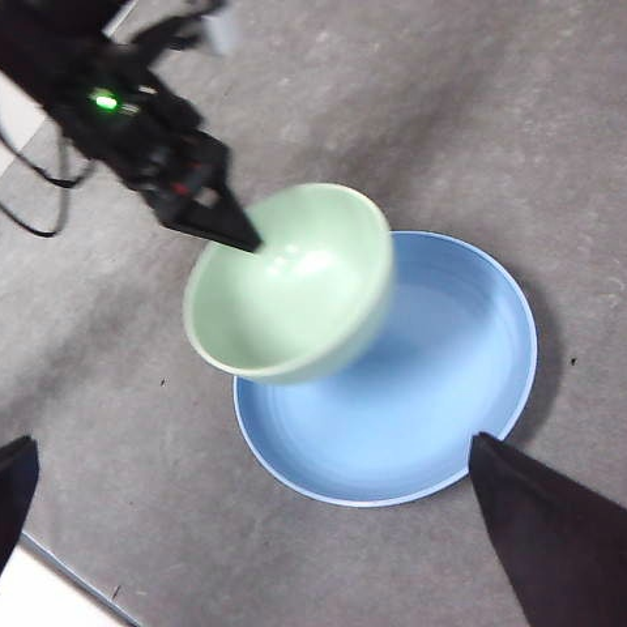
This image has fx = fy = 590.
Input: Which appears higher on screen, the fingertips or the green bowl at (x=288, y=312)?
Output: the green bowl at (x=288, y=312)
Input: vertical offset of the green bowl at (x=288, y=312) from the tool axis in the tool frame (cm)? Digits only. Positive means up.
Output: -7.6
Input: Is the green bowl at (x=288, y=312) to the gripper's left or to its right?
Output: right
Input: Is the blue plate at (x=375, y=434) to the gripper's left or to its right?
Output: right
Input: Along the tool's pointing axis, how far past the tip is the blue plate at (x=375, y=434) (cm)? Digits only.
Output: 21.5
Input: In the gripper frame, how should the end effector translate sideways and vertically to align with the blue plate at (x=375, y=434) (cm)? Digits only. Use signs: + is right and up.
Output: (7.7, -13.5)
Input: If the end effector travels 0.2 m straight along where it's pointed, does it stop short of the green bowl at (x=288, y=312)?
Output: yes
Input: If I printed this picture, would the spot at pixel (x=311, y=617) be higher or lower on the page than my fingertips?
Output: lower
